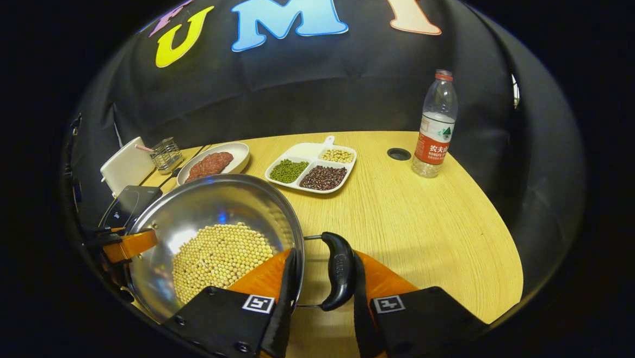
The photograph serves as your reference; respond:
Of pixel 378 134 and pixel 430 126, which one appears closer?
pixel 430 126

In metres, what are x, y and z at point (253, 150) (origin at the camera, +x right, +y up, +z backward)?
(-0.185, 0.092, -0.474)

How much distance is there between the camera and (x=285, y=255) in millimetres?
129

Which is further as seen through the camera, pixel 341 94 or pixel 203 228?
pixel 341 94

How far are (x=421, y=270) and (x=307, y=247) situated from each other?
0.151 metres

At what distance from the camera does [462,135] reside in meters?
0.431

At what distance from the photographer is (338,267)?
0.105 m

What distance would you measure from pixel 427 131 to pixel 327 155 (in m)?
0.213

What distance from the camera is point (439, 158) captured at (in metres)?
0.260

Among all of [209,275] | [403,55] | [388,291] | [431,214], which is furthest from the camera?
[403,55]

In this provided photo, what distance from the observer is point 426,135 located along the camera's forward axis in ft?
0.831

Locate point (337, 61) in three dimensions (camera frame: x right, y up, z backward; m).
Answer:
(0.052, 0.373, -0.385)

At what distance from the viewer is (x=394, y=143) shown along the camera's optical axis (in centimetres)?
42.5

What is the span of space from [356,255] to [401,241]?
113 mm

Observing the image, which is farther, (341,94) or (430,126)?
(341,94)

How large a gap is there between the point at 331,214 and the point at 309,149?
204 millimetres

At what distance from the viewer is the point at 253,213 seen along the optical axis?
0.224 m

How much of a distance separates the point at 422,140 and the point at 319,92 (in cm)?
33.5

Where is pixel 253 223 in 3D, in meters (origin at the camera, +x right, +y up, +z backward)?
(-0.088, -0.070, -0.223)

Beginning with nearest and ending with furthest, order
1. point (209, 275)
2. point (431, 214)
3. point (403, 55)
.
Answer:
1. point (209, 275)
2. point (431, 214)
3. point (403, 55)

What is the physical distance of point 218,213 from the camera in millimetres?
237

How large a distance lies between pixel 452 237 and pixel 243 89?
661mm

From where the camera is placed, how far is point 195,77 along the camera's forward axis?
1.324 ft
